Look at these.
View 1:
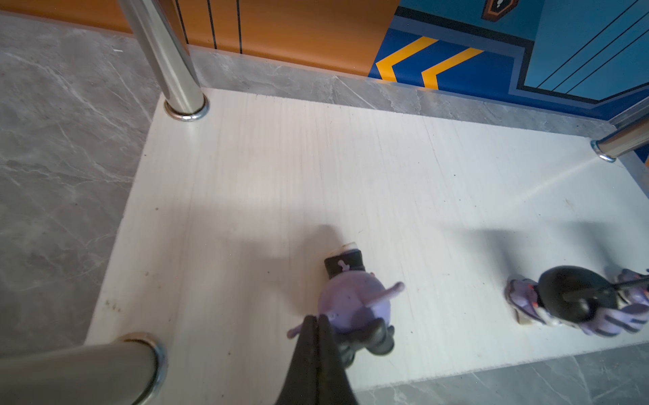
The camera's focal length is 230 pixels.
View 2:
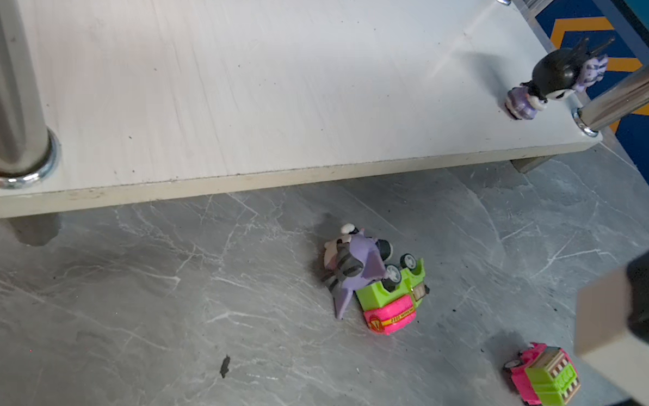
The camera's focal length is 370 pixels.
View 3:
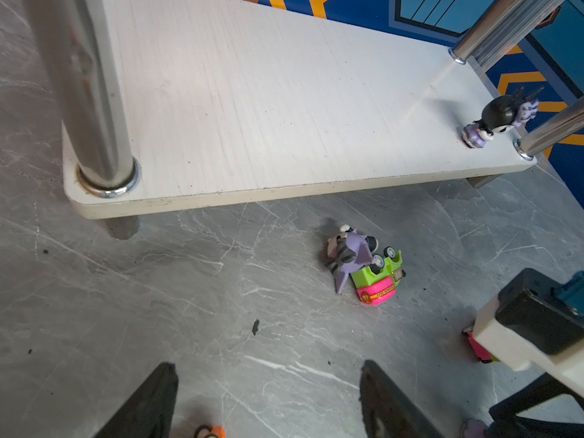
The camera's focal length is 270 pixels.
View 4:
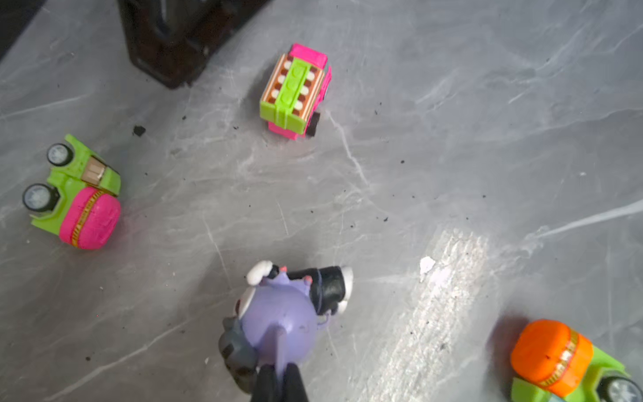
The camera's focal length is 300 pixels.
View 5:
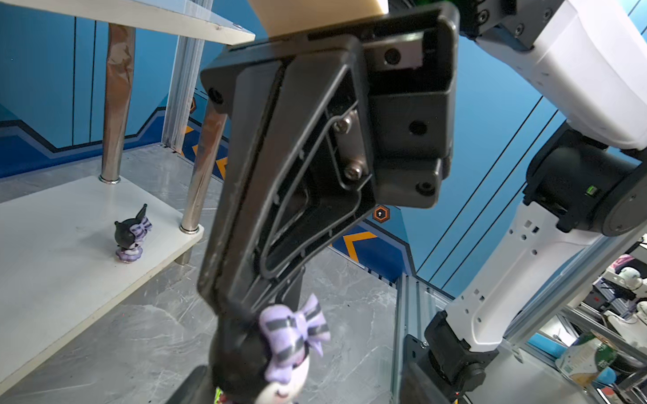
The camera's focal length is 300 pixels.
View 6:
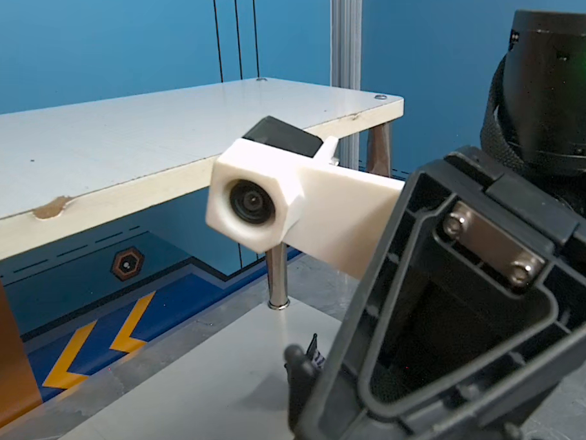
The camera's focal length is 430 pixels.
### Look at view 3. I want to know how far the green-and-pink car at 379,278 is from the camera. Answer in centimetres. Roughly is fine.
24 centimeters

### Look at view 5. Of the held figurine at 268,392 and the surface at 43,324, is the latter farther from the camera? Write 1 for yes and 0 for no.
1

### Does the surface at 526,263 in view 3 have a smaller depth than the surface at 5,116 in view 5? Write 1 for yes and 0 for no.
1

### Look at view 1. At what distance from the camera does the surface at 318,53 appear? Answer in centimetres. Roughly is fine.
34 centimeters

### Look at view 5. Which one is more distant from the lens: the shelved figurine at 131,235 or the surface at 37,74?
the surface at 37,74

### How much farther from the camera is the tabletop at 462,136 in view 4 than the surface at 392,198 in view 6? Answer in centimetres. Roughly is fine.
4 centimeters

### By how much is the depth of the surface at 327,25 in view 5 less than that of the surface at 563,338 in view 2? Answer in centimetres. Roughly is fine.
24 centimeters

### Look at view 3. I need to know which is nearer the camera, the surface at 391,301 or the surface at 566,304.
the surface at 566,304

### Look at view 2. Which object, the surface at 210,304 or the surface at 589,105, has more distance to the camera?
the surface at 589,105

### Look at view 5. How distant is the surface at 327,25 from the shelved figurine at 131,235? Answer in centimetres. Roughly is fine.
34 centimeters

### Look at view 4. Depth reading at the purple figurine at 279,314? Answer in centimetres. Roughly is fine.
10 centimeters

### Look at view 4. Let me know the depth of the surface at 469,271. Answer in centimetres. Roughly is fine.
18 centimeters

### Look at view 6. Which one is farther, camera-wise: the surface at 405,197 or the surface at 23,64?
the surface at 23,64

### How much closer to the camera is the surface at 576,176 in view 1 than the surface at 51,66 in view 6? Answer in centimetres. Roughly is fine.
29 centimeters

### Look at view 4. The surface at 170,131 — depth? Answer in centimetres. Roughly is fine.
17 centimeters

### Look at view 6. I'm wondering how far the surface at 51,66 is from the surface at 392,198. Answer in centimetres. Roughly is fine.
50 centimeters

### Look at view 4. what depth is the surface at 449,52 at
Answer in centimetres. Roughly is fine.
20 centimeters

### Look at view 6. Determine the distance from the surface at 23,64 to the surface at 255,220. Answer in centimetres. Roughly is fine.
46 centimeters

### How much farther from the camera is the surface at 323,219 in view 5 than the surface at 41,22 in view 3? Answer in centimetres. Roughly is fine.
5 centimeters

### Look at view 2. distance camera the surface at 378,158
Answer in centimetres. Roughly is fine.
23 centimeters

